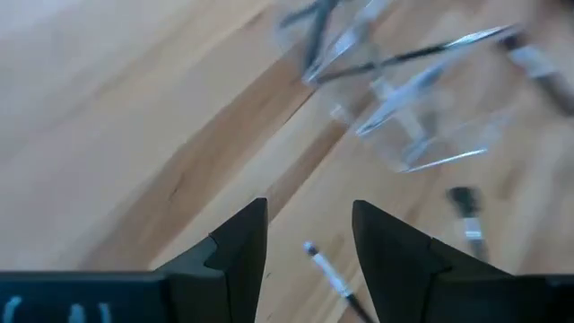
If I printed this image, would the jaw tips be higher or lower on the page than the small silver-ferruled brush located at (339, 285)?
higher
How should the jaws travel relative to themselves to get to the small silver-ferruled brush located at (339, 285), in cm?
right 2.9 cm; down 11.3 cm; forward 8.6 cm
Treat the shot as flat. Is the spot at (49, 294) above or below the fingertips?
below
